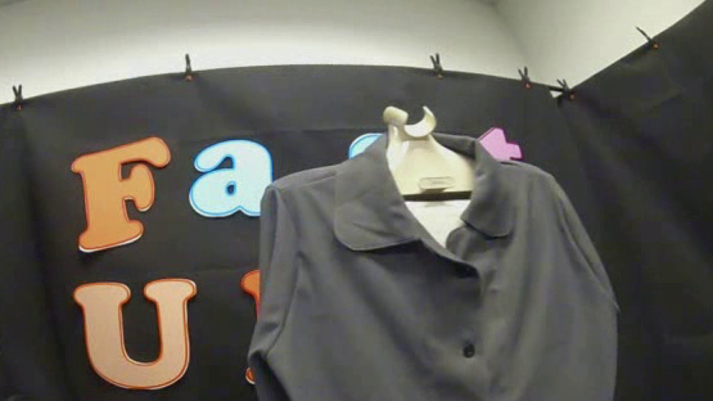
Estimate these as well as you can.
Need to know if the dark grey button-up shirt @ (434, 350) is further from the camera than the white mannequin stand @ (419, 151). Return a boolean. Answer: false
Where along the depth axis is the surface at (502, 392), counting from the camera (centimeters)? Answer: approximately 44.4 centimeters
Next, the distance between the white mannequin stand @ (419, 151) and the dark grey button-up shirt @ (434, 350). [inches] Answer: approximately 12.1 inches
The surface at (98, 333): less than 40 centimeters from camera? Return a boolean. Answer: false
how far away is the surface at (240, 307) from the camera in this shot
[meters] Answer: approximately 1.006 meters
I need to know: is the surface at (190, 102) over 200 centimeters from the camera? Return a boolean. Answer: false
